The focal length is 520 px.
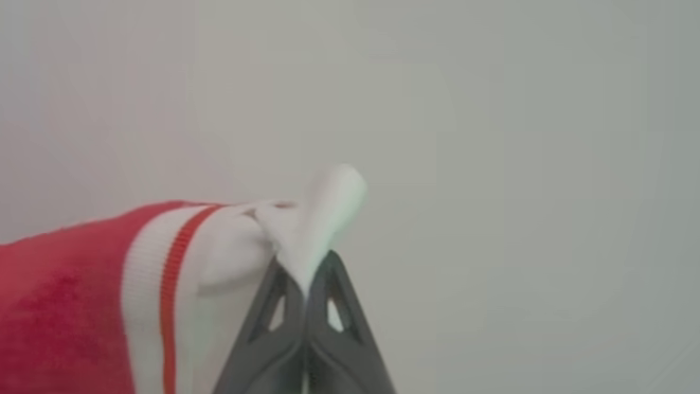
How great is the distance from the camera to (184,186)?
279 mm

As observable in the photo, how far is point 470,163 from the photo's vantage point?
0.918 ft

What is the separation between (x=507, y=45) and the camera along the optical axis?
0.893 feet

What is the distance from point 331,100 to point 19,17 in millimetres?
170

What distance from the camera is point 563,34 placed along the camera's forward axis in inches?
10.64

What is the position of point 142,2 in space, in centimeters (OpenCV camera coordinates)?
(-10.5, -9.9, 25.4)

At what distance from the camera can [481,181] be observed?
0.281 meters

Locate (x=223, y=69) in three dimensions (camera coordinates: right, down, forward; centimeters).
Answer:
(-6.5, -6.6, 26.3)

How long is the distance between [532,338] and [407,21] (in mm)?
180

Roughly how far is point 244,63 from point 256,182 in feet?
0.207

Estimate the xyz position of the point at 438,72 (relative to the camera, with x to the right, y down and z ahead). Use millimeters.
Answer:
(46, -64, 273)

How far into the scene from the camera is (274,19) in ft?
0.855

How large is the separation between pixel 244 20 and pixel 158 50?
0.047 m

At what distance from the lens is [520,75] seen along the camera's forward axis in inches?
10.77

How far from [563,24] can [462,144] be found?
77mm

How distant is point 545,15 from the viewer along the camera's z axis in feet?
0.885

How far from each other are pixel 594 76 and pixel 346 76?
12.4 centimetres

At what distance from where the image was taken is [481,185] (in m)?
0.281
